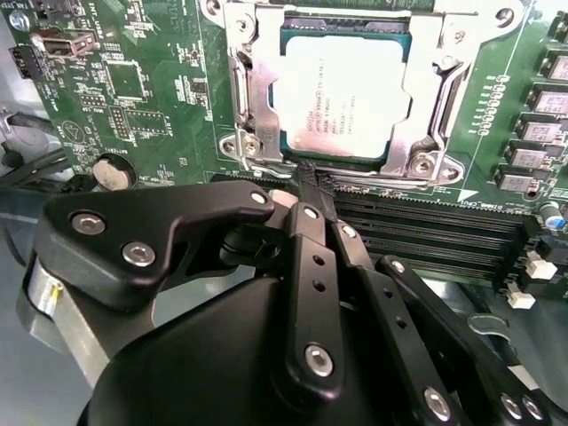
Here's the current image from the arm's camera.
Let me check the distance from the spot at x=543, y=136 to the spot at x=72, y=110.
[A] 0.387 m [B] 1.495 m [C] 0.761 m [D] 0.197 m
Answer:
D
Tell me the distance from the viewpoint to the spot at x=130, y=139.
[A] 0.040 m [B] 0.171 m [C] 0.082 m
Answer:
B
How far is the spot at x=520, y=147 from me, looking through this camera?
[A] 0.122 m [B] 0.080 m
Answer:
A
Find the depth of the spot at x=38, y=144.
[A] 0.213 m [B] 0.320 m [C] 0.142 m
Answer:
A
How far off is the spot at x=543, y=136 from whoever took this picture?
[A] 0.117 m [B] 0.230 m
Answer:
A
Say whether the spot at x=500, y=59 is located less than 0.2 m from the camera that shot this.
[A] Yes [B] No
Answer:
A
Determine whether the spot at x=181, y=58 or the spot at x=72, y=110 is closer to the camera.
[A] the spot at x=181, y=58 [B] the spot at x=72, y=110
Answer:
A
